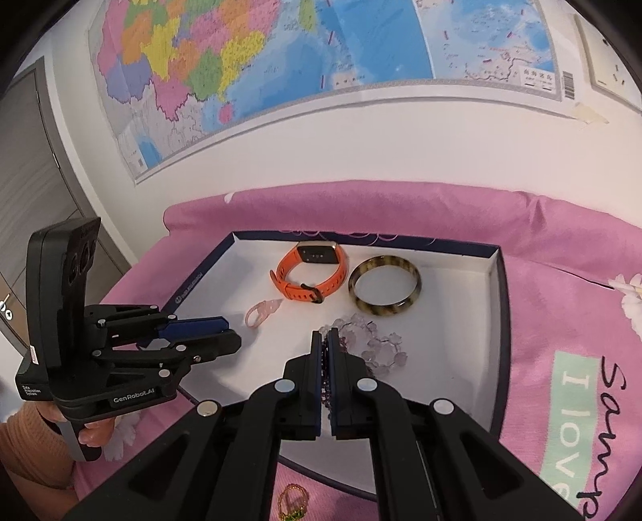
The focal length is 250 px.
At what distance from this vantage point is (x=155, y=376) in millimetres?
105

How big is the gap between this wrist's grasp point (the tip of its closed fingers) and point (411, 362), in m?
0.066

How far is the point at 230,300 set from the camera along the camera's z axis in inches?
9.71

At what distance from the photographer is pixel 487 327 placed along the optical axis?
14.9cm

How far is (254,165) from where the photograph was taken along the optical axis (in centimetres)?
33.5

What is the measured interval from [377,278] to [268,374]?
122 mm

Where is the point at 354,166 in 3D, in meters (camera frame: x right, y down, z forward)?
(0.038, -0.133, 0.272)

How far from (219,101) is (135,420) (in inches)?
16.35

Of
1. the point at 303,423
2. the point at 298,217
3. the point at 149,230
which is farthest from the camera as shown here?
the point at 149,230

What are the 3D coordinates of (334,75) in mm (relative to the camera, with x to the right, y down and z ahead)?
(12, -214, 196)

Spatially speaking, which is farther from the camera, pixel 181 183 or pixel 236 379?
pixel 181 183

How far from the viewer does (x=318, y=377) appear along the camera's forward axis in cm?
8.6

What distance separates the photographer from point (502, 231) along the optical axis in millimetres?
204

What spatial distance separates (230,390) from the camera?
17.1 cm

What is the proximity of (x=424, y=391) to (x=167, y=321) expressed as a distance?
0.196 meters

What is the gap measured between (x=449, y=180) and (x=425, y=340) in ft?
0.578

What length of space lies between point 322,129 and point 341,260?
6.44 inches

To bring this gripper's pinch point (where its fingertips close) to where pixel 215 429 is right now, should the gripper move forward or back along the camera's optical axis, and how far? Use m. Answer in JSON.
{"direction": "back", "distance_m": 0.073}

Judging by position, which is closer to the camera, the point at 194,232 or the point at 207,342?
the point at 207,342

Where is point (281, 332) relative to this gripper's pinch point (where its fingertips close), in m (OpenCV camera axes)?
(-0.035, 0.010, 0.071)

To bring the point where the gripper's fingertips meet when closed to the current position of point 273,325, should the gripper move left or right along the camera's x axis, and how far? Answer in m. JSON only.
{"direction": "left", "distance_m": 0.043}

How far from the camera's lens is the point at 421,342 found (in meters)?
0.159

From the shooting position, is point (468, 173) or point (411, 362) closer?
point (411, 362)

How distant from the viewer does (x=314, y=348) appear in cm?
10.4

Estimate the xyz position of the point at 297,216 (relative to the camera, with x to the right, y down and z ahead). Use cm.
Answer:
(-3.5, -8.5, 33.2)

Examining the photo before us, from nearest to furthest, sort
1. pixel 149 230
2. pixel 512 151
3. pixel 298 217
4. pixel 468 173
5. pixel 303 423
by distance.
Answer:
pixel 303 423 → pixel 512 151 → pixel 468 173 → pixel 298 217 → pixel 149 230
